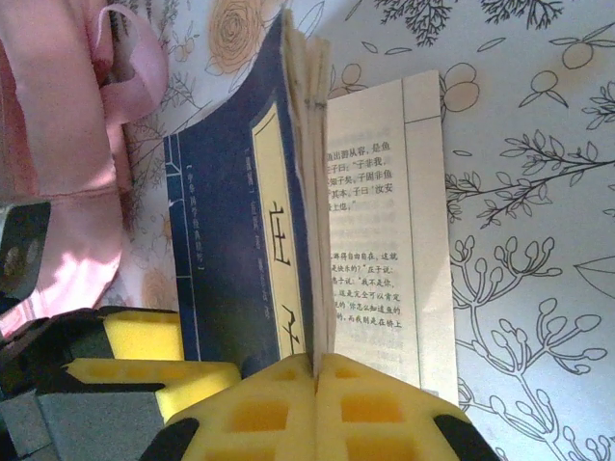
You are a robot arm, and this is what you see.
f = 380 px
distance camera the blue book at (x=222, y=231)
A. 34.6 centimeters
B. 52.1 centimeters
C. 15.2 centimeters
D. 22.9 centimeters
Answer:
C
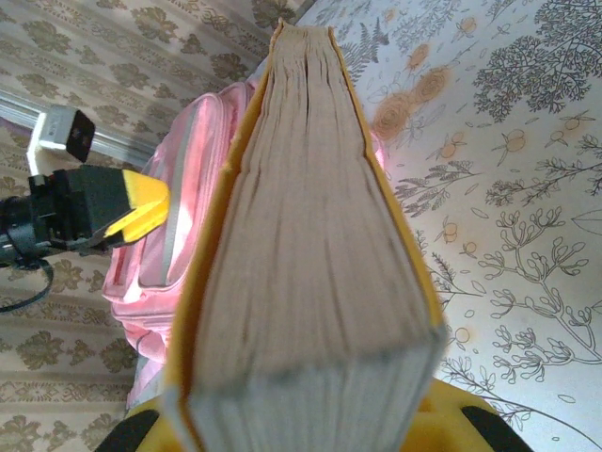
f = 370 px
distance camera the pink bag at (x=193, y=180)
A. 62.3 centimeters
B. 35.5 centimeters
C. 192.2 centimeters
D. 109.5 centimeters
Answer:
B
